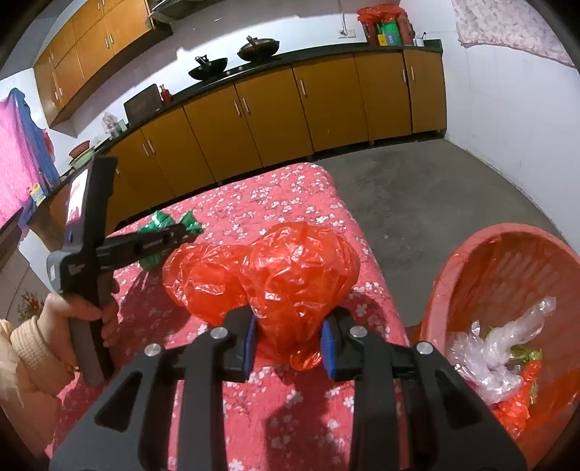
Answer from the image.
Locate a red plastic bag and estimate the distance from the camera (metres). 283,275, 0.1 m
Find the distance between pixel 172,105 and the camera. 1.2 m.
